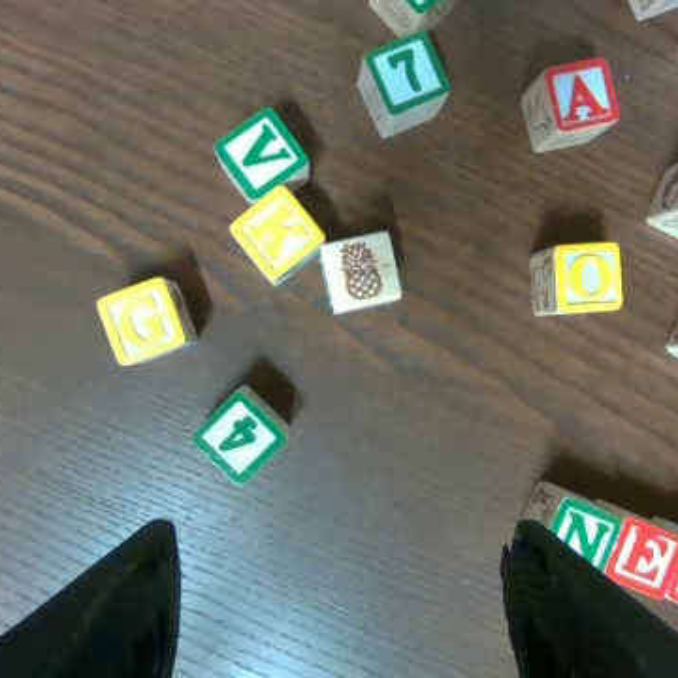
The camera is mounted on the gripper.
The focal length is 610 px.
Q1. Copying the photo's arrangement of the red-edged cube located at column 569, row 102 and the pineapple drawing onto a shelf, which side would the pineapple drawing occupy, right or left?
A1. left

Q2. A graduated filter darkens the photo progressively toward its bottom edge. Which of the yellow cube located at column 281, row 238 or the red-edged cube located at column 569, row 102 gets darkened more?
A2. the yellow cube

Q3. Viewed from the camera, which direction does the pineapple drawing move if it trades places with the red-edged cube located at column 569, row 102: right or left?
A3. right

